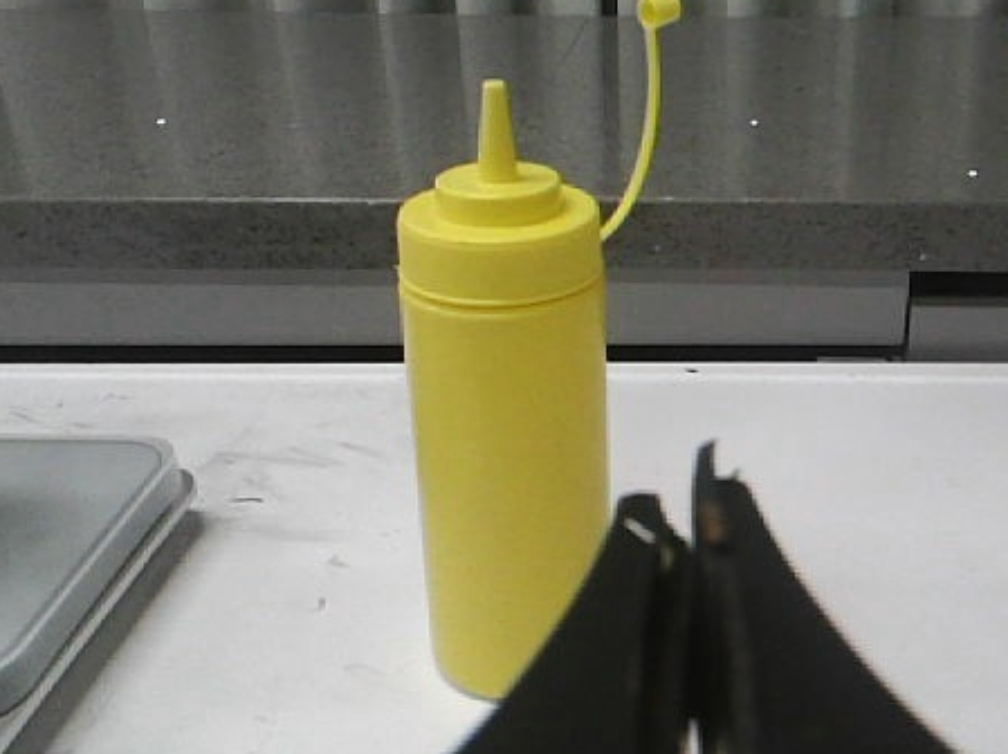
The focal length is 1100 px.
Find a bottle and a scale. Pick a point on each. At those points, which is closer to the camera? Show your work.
Bottle: at (501, 241), depth ≈ 31.1 cm
Scale: at (68, 526), depth ≈ 40.0 cm
Compare the depths: 31.1 < 40.0
Closer: bottle
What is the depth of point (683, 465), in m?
0.508
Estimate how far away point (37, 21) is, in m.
1.104
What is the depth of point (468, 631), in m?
0.363
